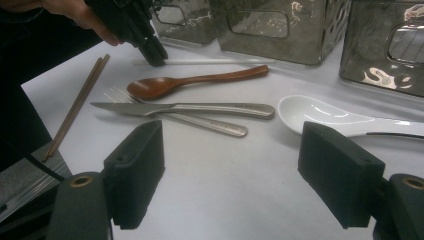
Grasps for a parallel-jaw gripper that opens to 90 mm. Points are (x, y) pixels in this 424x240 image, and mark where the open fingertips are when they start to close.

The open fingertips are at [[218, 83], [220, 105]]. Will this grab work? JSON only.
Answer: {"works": false, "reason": "misses"}

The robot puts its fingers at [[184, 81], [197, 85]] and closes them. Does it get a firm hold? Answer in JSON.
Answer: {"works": false, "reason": "slips"}

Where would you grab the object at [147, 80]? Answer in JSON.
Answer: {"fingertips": [[186, 93], [189, 74]]}

